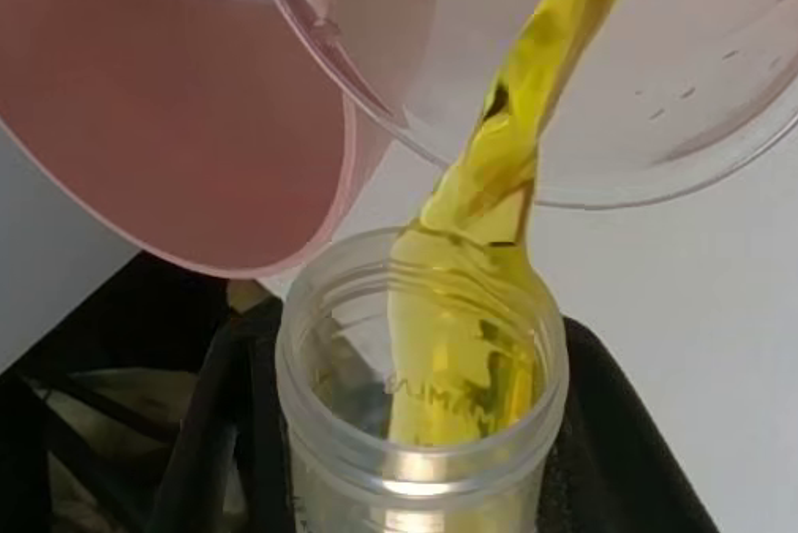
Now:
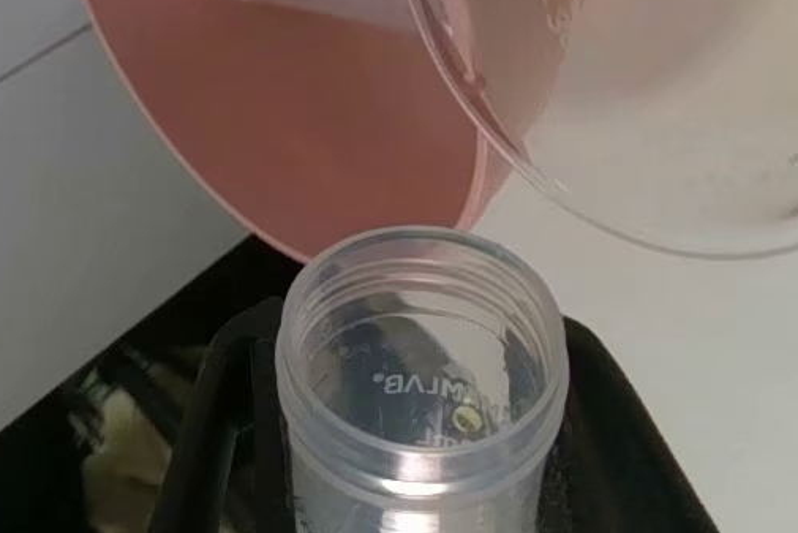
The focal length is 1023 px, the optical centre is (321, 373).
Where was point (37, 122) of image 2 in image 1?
out of view
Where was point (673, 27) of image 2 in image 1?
out of view
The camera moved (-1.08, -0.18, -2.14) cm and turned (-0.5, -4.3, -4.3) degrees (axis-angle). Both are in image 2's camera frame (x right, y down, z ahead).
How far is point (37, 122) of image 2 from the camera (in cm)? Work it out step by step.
In image 1: out of view, so can't triangulate
Depth ≈ 49.6 cm
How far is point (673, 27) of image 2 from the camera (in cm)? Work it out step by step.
In image 1: out of view, so can't triangulate
Depth ≈ 25.7 cm
